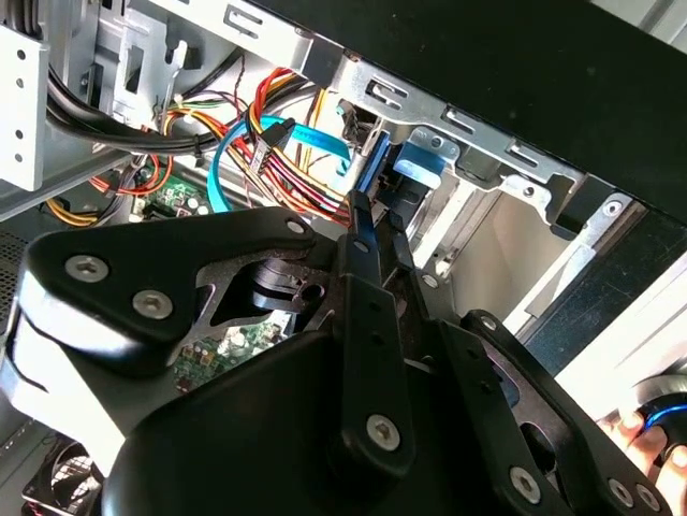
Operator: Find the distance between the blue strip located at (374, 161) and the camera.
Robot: Approx. 15.6 cm.
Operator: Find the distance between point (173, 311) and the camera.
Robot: Approx. 7.2 cm.
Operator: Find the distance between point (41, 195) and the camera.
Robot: Approx. 22.4 cm.
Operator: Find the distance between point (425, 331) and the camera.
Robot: Approx. 10.4 cm.
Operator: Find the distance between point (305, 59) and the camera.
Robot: Approx. 12.6 cm.
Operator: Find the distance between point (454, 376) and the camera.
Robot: Approx. 8.5 cm.
